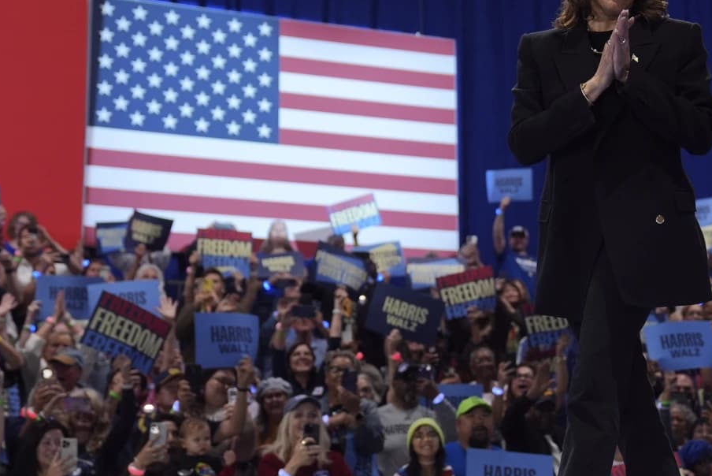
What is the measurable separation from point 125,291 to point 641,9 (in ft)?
16.2

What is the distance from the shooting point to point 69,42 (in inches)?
429

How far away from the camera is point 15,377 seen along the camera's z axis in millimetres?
6556

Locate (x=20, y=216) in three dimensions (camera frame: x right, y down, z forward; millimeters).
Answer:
(-2253, -144, 8992)

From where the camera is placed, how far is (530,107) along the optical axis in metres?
2.32

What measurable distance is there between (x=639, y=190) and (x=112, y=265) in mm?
7040

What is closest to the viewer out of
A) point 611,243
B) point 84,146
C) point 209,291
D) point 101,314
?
point 611,243

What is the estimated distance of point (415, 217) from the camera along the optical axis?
39.3ft

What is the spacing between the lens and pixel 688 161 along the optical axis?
13182 millimetres

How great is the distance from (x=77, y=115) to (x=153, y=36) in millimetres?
1076

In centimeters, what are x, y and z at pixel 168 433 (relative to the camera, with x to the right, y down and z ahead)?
(-80, 83, 566)

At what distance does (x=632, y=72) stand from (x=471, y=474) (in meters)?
3.85

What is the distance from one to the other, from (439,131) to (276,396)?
6.39m

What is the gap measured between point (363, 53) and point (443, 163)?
1.25m

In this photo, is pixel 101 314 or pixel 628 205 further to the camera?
pixel 101 314

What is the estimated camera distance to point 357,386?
21.6 ft

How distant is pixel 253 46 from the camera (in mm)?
11769

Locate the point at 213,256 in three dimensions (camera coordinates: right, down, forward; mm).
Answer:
(-877, 115, 8212)

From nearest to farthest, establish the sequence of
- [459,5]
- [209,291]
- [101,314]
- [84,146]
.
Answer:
[101,314]
[209,291]
[84,146]
[459,5]

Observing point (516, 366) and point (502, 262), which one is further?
point (502, 262)

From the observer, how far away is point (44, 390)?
598 cm

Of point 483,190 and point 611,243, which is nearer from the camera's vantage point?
point 611,243

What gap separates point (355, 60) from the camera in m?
12.1
